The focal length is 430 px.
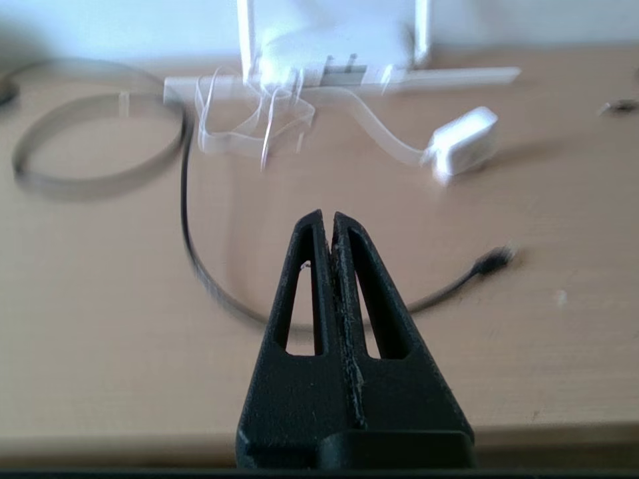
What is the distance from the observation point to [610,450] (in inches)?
11.36

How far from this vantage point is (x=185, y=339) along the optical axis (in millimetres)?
311

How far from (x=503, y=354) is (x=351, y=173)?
220 mm

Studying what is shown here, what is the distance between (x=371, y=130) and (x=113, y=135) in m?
0.292

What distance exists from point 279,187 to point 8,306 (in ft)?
0.825

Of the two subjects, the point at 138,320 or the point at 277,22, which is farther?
the point at 277,22

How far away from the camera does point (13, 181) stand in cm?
41.9

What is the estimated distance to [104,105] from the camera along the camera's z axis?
0.517 m

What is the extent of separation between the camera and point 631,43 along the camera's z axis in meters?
0.654

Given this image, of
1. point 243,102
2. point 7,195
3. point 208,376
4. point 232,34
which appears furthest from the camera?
point 232,34

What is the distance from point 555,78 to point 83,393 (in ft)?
2.077

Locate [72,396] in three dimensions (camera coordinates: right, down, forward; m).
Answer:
(-0.168, 0.107, 0.280)

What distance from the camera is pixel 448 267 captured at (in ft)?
1.189

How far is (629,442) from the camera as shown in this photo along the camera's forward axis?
0.940 feet

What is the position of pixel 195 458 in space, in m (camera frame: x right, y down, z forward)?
(-0.077, 0.136, 0.260)

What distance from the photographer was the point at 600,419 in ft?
0.944

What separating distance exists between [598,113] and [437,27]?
245mm

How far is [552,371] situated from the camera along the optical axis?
0.308 metres

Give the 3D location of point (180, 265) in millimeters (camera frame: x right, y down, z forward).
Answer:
(-117, 22, 354)

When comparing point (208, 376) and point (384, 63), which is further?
point (384, 63)

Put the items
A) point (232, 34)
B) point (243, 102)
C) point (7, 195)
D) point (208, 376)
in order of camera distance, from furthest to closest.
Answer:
point (232, 34) > point (243, 102) > point (7, 195) > point (208, 376)

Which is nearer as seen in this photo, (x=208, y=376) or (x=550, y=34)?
(x=208, y=376)

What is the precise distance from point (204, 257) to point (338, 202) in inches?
5.35
